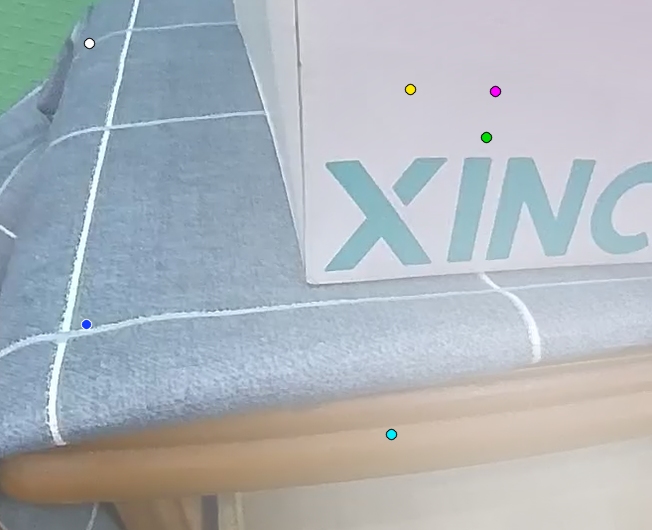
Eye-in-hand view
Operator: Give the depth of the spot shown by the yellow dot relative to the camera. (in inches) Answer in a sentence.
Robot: The spot shown by the yellow dot sits about 5.6 in away.
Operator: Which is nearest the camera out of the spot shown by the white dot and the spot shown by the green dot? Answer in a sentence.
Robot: The nearer one is the spot shown by the green dot.
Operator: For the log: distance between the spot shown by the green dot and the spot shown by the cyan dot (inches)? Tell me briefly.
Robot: Somewhere around 3.2 in.
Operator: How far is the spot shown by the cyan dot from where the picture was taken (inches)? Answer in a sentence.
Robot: That's 6.3 in.
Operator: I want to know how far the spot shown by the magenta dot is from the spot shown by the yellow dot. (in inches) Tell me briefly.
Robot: About 0.9 in, straight-line.
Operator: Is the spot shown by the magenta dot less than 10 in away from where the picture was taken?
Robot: yes
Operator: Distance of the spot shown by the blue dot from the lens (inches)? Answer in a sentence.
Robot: That's 6.4 in.
